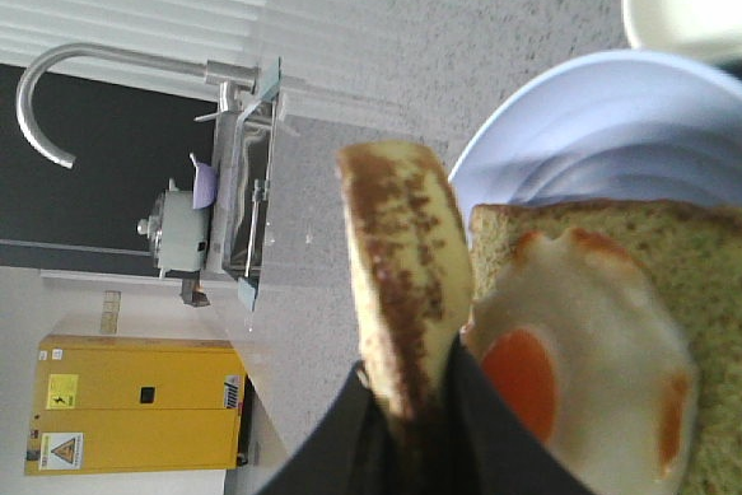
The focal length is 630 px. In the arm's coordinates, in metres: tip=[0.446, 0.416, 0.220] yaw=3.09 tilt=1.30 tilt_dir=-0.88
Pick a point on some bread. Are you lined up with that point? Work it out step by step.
Bread: pixel (726, 266)
Where the gripper would land if lowered vertically: (674, 418)
Gap right in the image ≈ 0.017 m
Gap up in the image ≈ 0.030 m
Image right, in the arm's axes = (cos(yaw), sin(yaw)) = (cos(3.09), sin(3.09)) = (-0.999, 0.052)
Image up, in the arm's axes = (-sin(yaw), cos(yaw)) = (-0.052, -0.999)
Move = gap right × image right + gap up × image up = 0.017 × (-0.999, 0.052) + 0.030 × (-0.052, -0.999) = (-0.019, -0.029) m
Target = tip + move = (0.446, 0.416) + (-0.019, -0.029) = (0.427, 0.387) m
Length of the move = √((-0.019)² + (-0.029)²) = 0.035 m
Lined up (within 0.02 m)? 0.035 ≥ 0.02, so no
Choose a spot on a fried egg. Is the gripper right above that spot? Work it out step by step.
Fried egg: pixel (575, 337)
Where the gripper would land if lowered vertically: (674, 418)
Gap right in the image ≈ -0.026 m
Gap up in the image ≈ 0.025 m
Image right, in the arm's axes = (cos(yaw), sin(yaw)) = (cos(3.09), sin(3.09)) = (-0.999, 0.052)
Image up, in the arm's axes = (-sin(yaw), cos(yaw)) = (-0.052, -0.999)
Move = gap right × image right + gap up × image up = -0.026 × (-0.999, 0.052) + 0.025 × (-0.052, -0.999) = (0.025, -0.026) m
Target = tip + move = (0.446, 0.416) + (0.025, -0.026) = (0.471, 0.390) m
Length of the move = √(0.025² + (-0.026)²) = 0.036 m
Lined up (within 0.02 m)? 0.036 ≥ 0.02, so no
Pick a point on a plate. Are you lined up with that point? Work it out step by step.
Plate: pixel (615, 124)
Where the gripper would land if lowered vertically: (674, 418)
Gap right in the image ≈ -0.024 m
Gap up in the image ≈ 0.096 m
Image right, in the arm's axes = (cos(yaw), sin(yaw)) = (cos(3.09), sin(3.09)) = (-0.999, 0.052)
Image up, in the arm's axes = (-sin(yaw), cos(yaw)) = (-0.052, -0.999)
Move = gap right × image right + gap up × image up = -0.024 × (-0.999, 0.052) + 0.096 × (-0.052, -0.999) = (0.019, -0.097) m
Target = tip + move = (0.446, 0.416) + (0.019, -0.097) = (0.465, 0.319) m
Length of the move = √(0.019² + (-0.097)²) = 0.099 m
Lined up (within 0.02 m)? 0.099 ≥ 0.02, so no
